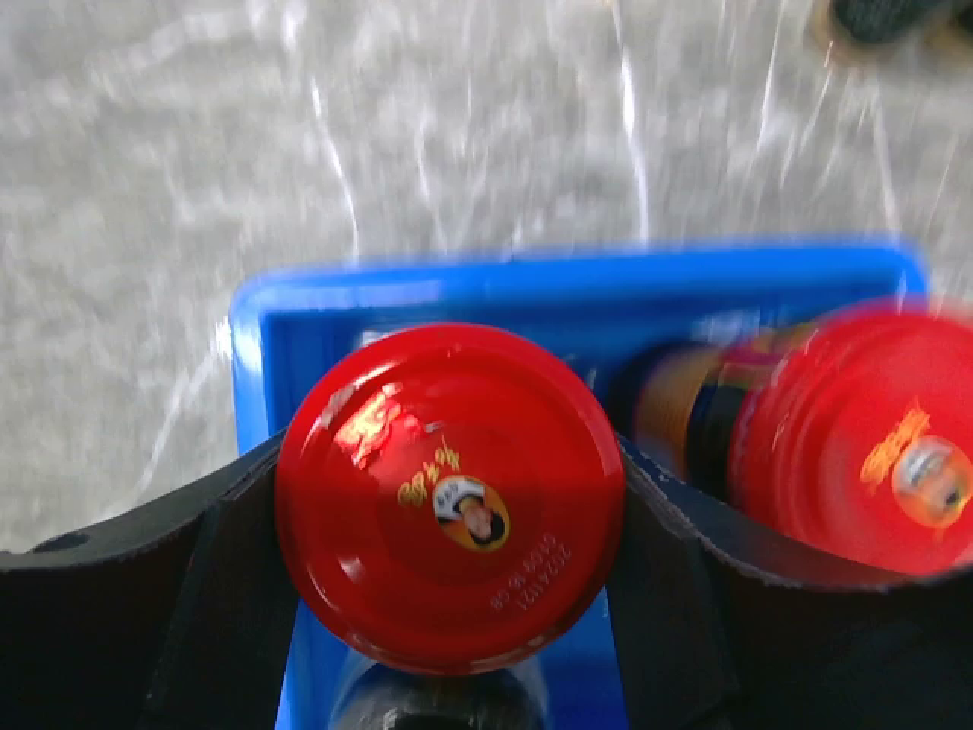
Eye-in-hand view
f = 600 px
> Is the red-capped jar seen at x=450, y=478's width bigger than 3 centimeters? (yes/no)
yes
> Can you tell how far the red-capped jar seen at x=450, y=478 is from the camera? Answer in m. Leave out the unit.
0.108
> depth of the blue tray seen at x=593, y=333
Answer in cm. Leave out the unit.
24.6
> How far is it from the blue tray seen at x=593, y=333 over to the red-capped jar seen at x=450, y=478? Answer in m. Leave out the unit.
0.151
